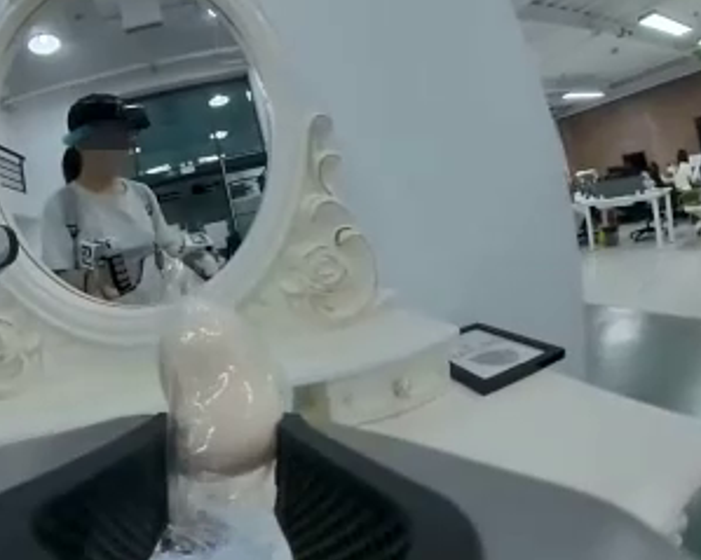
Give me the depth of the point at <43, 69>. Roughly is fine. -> 0.37 meters
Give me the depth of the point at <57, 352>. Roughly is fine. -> 0.39 meters
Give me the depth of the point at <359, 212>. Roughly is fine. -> 0.54 meters
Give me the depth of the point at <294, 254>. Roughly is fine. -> 0.50 meters
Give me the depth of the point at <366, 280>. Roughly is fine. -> 0.55 meters
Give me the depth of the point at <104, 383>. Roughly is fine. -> 0.42 meters
